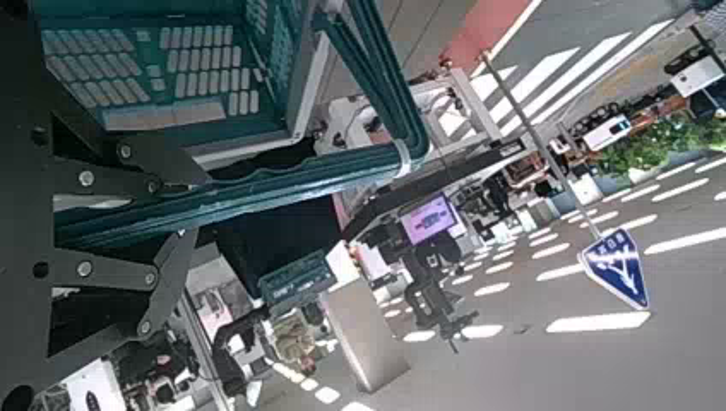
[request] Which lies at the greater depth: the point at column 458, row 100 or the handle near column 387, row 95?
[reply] the point at column 458, row 100
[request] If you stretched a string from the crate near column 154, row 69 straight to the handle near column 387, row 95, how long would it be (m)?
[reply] approx. 0.205 metres
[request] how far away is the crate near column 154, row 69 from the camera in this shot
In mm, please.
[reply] approx. 276 millimetres
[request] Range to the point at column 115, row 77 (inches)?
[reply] approx. 10.4 inches
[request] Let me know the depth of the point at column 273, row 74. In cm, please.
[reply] approx. 29.6 centimetres
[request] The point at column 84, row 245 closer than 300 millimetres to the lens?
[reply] yes
